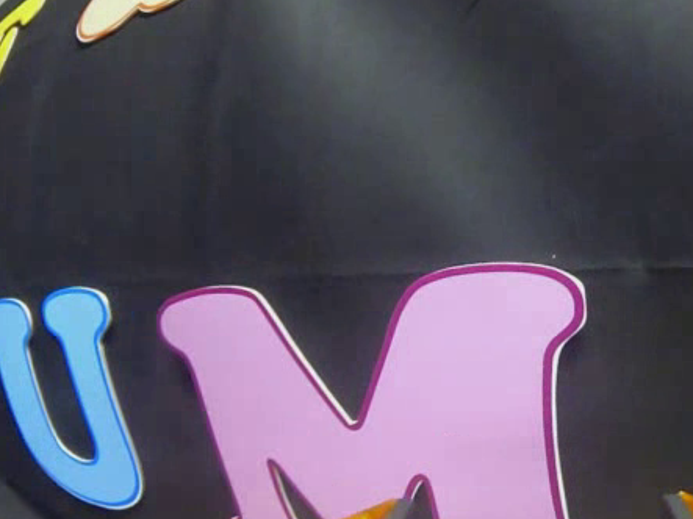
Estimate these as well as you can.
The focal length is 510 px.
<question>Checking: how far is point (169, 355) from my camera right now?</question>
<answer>0.429 m.</answer>
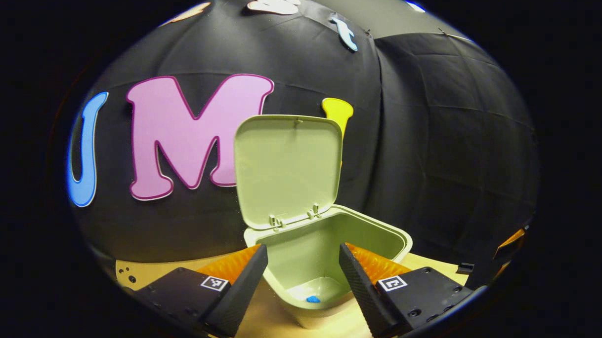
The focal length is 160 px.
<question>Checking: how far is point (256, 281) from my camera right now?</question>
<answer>0.093 m.</answer>
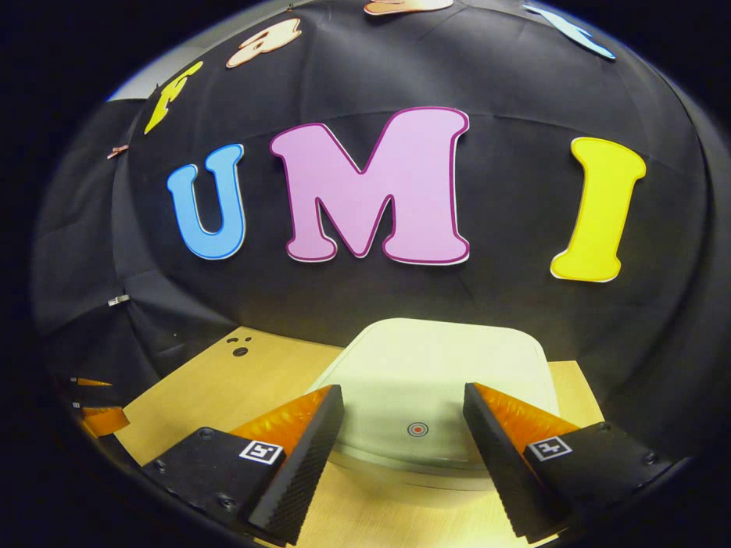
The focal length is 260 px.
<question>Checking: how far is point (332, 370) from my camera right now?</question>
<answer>0.216 m.</answer>
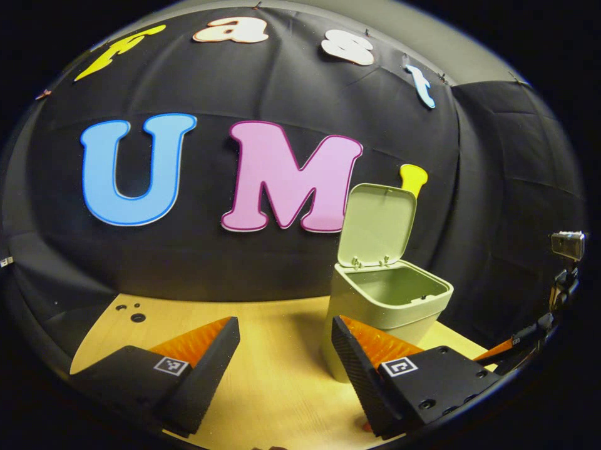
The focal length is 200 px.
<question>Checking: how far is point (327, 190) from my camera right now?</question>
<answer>0.515 m.</answer>
